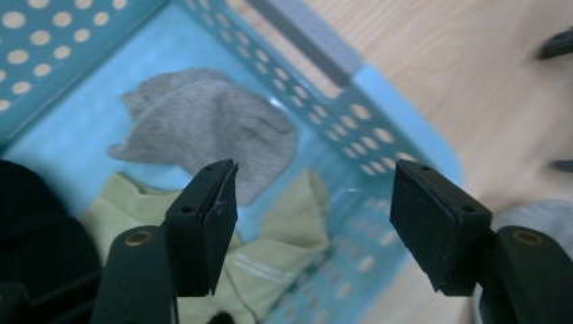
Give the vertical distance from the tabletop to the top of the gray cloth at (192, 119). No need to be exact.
36 mm
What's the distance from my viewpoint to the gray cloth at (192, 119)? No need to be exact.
162 mm
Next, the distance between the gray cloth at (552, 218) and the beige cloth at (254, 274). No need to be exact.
194 mm
